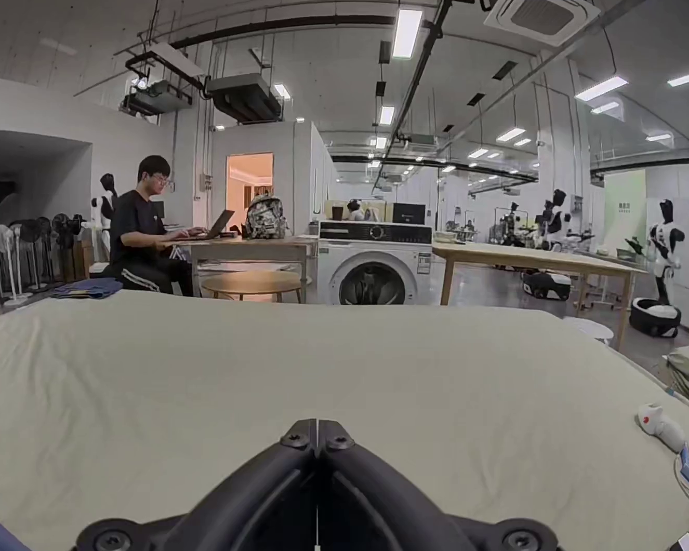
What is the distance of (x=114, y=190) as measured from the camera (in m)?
2.994

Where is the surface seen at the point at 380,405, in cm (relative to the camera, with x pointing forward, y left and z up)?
(45.2, -6.1, -21.1)

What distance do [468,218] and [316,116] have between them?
547.7 cm

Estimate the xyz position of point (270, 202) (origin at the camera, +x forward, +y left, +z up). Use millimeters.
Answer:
(1726, 440, 450)

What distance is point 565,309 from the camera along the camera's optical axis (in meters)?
3.405

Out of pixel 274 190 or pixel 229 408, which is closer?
pixel 229 408

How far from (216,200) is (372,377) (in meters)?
6.828

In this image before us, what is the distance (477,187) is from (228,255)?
784.6 cm

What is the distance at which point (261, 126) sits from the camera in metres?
6.050

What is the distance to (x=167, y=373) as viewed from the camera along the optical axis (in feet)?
1.570

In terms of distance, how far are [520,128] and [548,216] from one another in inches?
163.65

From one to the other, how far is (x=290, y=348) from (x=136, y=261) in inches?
58.01

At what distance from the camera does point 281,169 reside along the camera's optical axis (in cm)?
623.2

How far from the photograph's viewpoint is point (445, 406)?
44.8cm

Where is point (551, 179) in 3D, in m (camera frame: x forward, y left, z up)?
(5.353, -4.590, 2.144)

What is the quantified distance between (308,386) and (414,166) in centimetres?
845.5

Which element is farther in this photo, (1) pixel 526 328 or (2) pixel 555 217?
(2) pixel 555 217

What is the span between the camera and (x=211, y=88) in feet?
14.695

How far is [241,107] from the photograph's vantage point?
16.530ft

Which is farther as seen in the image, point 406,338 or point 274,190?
point 274,190

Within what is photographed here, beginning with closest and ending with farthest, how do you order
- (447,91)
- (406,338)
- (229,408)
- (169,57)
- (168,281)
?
1. (229,408)
2. (406,338)
3. (168,281)
4. (169,57)
5. (447,91)

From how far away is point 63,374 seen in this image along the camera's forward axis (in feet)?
1.247

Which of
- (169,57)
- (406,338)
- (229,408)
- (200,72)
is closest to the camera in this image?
(229,408)
